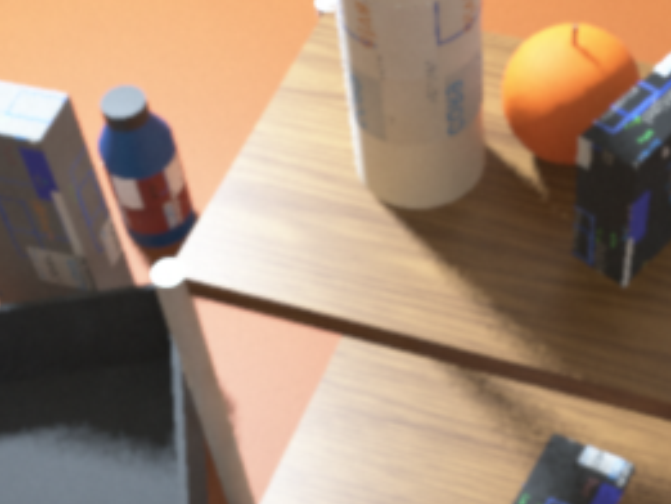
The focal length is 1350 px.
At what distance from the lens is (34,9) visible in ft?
3.739

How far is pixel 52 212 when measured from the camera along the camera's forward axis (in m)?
0.825

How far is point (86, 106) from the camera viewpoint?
1057 millimetres

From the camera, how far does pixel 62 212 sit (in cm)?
82.1

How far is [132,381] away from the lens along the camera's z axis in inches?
34.56

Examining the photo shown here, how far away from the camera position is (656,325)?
56.4 centimetres

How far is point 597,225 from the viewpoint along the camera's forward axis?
22.24 inches

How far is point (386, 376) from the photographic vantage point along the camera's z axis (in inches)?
33.31
